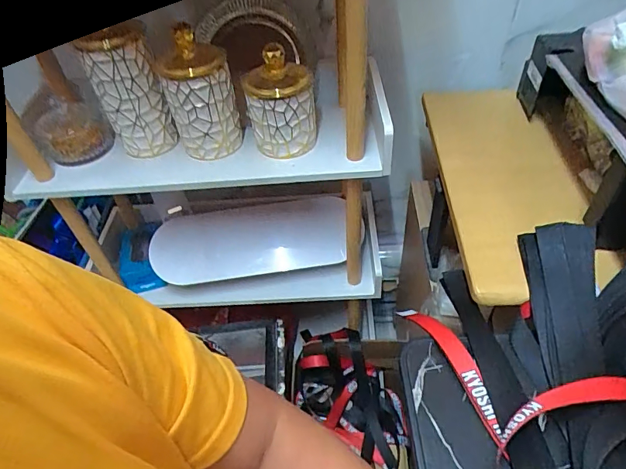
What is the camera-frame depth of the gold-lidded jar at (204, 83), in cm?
70.9
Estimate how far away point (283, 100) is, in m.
0.645
